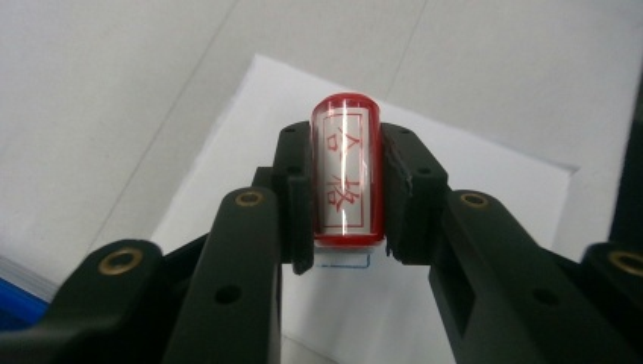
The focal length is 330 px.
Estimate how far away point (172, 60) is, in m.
0.16
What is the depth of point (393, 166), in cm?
9.4
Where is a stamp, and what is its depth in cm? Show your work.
Position in the image: (347, 172)
Opposite edges: (344, 93), (348, 246)
Size in pixels = √((348 - 344)² + (246 - 93)²) = 153 px
Real size ≈ 4.8 cm
Distance = focal length × real size / size in pixels = 330 × 4.8 / 153 = 10.4 cm
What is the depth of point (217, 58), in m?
0.16
